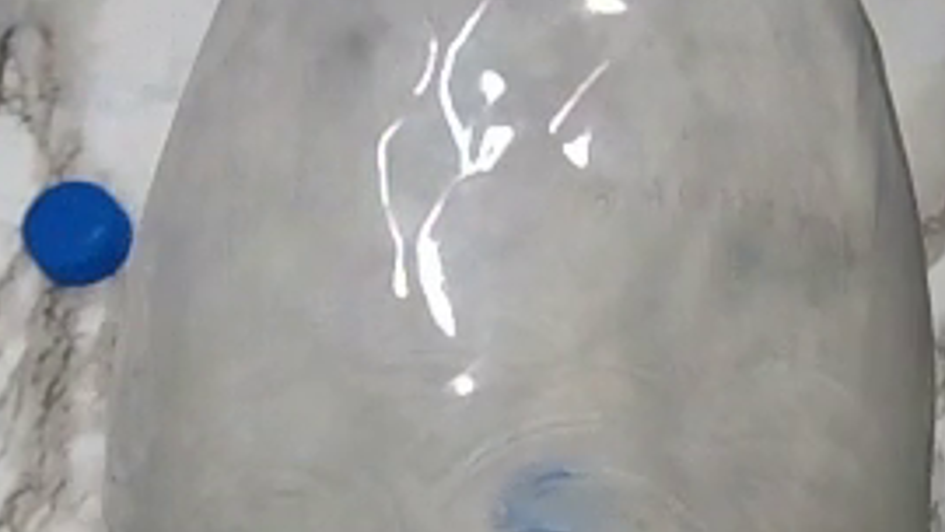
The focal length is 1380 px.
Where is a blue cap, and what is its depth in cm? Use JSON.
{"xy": [78, 229], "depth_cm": 39.7}
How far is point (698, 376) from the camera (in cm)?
7.8
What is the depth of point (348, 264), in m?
0.076
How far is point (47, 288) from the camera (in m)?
0.404
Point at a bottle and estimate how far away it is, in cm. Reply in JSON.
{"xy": [519, 449], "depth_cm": 7.5}
